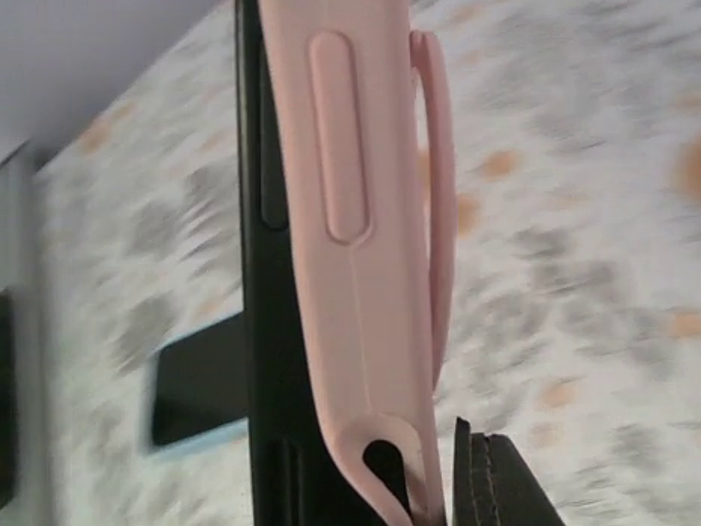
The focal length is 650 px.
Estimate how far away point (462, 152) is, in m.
0.381
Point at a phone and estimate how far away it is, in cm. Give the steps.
Pixel: (202, 374)
Opposite edges: (198, 330), (198, 449)
Span in the image = 449 - 330 = 119 px
Actual span ~ 7.4 cm
Depth = focal length * actual span / span in the image = 650 * 7.4 / 119 = 40.4 cm
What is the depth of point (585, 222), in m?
0.320
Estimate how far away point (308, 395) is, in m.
0.073
